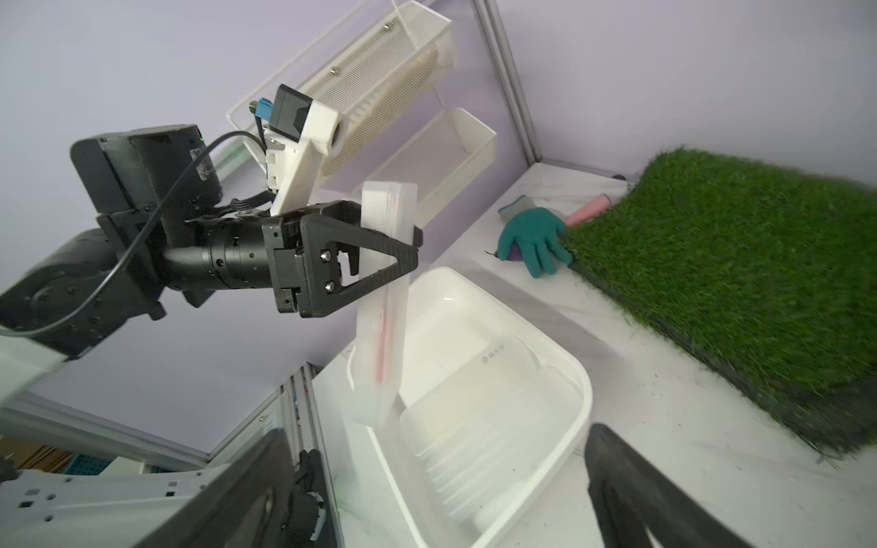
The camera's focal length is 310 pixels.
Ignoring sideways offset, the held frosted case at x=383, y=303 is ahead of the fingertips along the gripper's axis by 14.4 centimetres.
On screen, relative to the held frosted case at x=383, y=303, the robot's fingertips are lower.
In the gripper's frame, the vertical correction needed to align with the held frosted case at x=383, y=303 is 4.5 centimetres down.
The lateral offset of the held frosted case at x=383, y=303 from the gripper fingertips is 4.1 centimetres to the left.
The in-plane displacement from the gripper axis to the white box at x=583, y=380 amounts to 16.0 centimetres to the right and 16.0 centimetres down.
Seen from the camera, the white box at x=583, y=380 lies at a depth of 33.0 centimetres.
